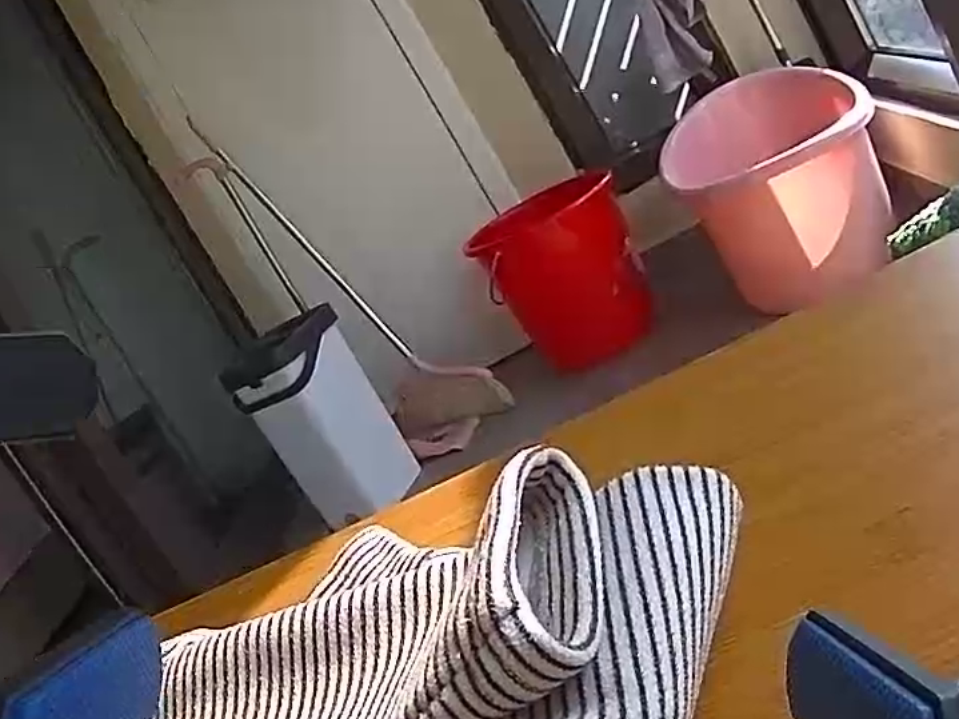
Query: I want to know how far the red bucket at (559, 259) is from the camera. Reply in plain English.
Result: Approximately 194.5 cm.
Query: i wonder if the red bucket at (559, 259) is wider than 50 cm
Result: no
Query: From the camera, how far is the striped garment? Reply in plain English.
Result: The striped garment sits about 19.3 cm away.
